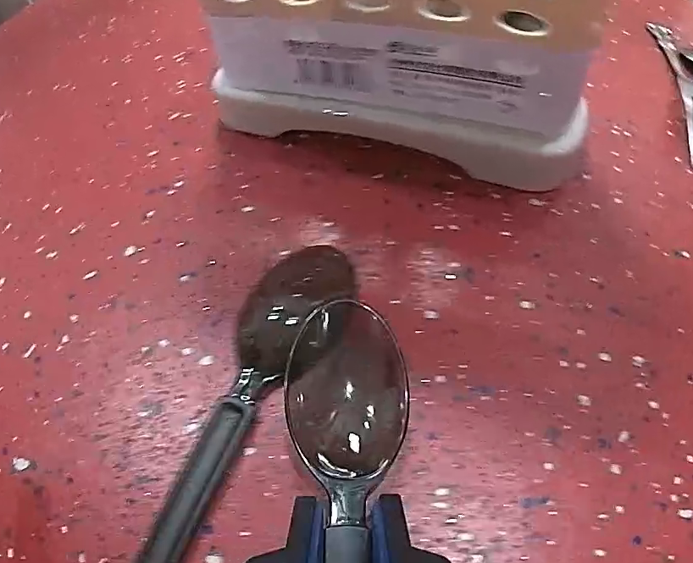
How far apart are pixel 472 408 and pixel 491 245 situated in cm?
5.9

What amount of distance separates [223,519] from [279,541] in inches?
0.61

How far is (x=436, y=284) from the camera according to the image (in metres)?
0.158

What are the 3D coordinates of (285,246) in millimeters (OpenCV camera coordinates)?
(-20, -12, 171)

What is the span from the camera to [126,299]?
0.532 ft

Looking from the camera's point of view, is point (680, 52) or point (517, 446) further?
point (680, 52)

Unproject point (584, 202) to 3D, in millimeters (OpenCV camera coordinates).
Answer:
(87, -32, 179)

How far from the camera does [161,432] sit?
0.133 metres

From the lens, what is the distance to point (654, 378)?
13.5cm

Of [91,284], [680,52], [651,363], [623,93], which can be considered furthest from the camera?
[680,52]

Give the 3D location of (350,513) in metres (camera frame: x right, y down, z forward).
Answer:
(0.001, 0.053, 0.111)

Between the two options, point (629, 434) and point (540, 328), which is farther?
point (540, 328)

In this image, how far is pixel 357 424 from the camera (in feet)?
0.405

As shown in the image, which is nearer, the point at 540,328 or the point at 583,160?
the point at 540,328

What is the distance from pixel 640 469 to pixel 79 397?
164mm

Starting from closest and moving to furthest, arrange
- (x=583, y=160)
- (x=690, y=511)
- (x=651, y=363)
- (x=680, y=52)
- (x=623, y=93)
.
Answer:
(x=690, y=511)
(x=651, y=363)
(x=583, y=160)
(x=623, y=93)
(x=680, y=52)

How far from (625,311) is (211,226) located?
14.1 centimetres

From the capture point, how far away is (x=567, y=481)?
0.388 feet

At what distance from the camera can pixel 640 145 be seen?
0.203 meters

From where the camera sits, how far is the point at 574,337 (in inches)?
5.69

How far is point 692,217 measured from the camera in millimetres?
176

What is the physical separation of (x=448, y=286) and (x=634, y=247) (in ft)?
0.240

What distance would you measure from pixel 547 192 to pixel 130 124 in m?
0.186
